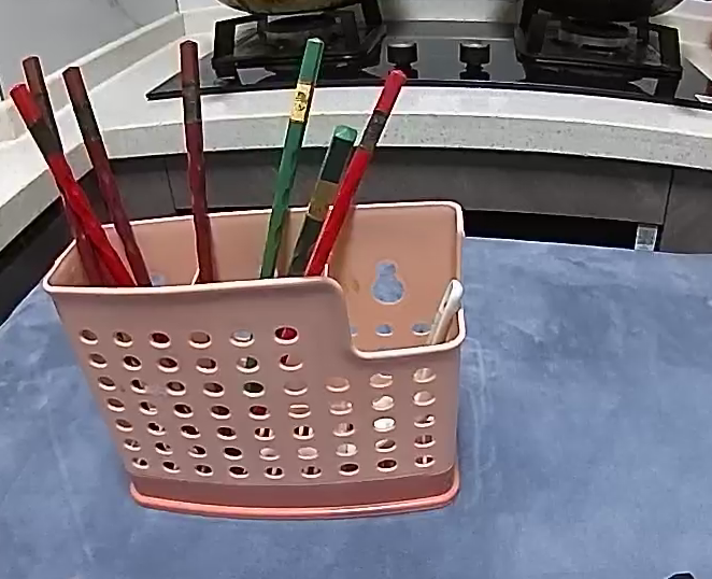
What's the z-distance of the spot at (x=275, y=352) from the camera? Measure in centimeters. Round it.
28
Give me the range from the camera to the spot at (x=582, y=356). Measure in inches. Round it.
17
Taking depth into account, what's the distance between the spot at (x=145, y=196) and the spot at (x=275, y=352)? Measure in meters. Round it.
0.61
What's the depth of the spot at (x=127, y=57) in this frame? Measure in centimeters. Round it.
106
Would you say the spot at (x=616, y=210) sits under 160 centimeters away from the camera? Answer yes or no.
Yes.
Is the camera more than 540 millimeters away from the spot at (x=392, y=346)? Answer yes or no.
No.
